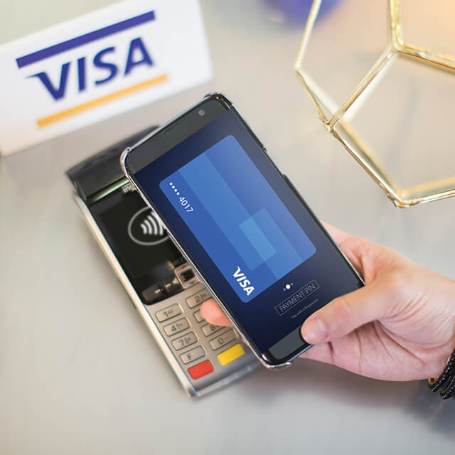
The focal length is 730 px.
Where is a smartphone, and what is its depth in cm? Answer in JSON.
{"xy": [240, 225], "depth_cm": 40.5}
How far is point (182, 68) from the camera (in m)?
0.468
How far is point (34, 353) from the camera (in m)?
0.434
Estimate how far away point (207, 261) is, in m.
0.404
